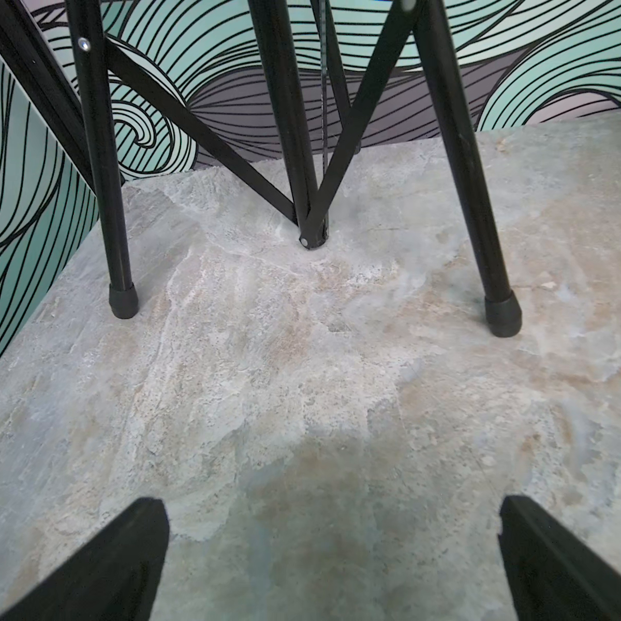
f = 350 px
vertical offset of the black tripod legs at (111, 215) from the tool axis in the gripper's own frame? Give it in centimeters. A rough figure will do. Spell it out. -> Up by four centimetres
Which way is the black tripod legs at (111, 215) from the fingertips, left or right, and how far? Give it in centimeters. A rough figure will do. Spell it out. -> Left by fourteen centimetres
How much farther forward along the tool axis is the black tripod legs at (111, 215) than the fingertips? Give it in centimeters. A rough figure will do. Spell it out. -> Sixteen centimetres
